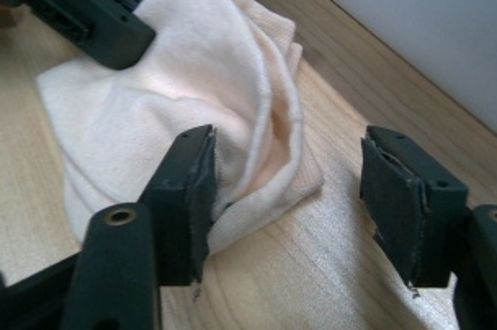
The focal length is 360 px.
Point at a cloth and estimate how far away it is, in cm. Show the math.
Location: (183, 85)
Endpoints: (58, 139), (295, 85)
Span in the image = √((295 − 58)² + (139 − 85)²) = 243 px
True span ≈ 7.2 cm
Depth = focal length × true span ÷ span in the image = 360 × 7.2 ÷ 243 = 10.7 cm
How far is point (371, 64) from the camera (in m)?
0.14
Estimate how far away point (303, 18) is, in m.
0.16
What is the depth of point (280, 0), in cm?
16.4
